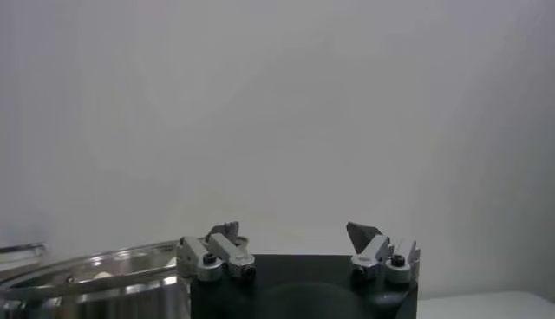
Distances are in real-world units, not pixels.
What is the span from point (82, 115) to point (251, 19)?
1.944 ft

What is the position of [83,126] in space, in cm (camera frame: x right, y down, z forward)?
(-60.8, -10.7, 86.9)

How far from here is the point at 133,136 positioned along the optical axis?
2.746 feet

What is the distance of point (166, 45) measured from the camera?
829mm

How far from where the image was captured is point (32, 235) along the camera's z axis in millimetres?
866

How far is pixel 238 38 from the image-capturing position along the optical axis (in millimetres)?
793

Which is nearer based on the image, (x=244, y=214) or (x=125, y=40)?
(x=244, y=214)

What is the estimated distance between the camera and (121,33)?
85.9 centimetres

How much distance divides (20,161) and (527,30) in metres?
1.472

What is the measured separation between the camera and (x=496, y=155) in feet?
2.172

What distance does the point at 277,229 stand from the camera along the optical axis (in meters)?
0.720

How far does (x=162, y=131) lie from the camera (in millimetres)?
819

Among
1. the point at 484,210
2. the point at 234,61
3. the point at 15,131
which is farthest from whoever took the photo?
the point at 15,131

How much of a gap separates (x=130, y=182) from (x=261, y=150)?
15.79 inches

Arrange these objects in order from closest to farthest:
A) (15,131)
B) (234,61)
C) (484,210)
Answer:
(484,210)
(234,61)
(15,131)

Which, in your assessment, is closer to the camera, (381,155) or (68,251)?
(381,155)

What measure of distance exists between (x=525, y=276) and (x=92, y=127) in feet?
3.939

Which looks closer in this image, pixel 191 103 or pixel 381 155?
pixel 381 155

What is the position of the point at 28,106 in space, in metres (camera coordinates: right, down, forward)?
(-0.806, -0.174, 0.898)

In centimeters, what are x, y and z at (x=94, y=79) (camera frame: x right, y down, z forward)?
(-57.5, -25.1, 86.7)

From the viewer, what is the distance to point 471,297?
0.608 m

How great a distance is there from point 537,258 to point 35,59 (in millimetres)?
1475

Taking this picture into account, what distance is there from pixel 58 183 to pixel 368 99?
0.955 m
